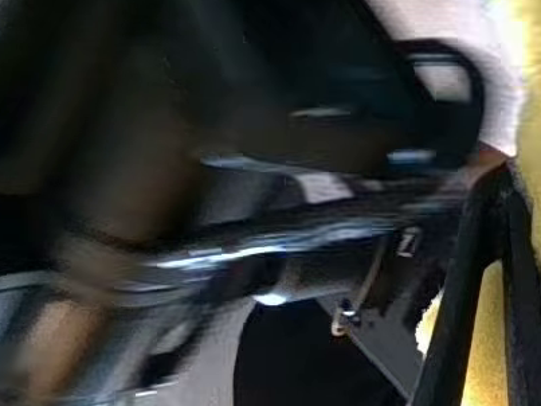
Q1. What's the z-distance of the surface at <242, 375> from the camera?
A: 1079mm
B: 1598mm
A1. A: 1079mm

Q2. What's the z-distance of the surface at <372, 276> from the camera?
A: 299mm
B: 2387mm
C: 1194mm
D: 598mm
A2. D: 598mm

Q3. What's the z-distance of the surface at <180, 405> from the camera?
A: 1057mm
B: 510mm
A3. A: 1057mm

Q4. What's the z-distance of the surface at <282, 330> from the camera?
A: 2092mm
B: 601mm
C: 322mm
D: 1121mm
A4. D: 1121mm

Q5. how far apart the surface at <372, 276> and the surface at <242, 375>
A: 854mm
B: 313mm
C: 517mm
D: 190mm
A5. C: 517mm

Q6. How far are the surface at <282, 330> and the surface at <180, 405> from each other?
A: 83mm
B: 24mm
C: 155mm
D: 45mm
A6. C: 155mm

